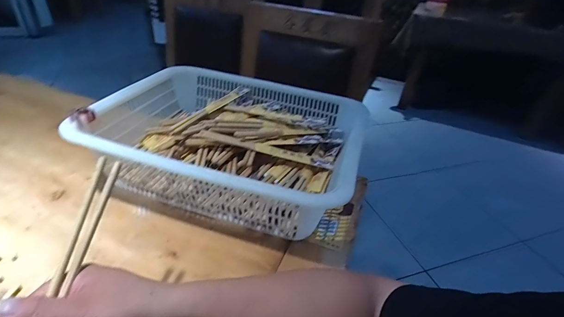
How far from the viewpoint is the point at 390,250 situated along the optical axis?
5.725 ft

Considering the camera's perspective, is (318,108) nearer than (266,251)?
No

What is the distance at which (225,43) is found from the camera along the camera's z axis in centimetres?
136.1

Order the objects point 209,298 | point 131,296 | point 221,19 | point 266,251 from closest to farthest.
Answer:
1. point 131,296
2. point 209,298
3. point 266,251
4. point 221,19

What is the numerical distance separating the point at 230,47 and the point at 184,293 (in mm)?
1254

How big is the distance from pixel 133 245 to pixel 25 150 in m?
0.359

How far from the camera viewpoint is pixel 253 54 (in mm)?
1141

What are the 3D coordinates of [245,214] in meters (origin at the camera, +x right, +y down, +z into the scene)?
(-0.054, 0.083, 0.459)

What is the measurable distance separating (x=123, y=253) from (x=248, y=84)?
0.432m

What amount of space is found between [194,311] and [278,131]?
0.365 metres

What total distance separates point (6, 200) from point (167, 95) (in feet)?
1.210

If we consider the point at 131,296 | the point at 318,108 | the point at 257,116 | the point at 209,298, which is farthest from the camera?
the point at 318,108

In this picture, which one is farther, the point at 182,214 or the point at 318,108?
the point at 318,108

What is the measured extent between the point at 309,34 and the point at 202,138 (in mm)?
646

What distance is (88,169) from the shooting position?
0.568m

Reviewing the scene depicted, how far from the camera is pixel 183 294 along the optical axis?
273 mm

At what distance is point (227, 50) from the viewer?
4.521 ft

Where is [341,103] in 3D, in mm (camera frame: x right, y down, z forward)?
(124, -116, 670)

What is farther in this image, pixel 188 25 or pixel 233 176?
pixel 188 25

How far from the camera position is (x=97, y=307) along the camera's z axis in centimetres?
24.3

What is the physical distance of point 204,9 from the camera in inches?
50.77

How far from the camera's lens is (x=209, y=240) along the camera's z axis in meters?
0.466

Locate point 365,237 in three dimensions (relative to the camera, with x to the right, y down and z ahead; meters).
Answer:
(0.471, 0.452, 1.791)
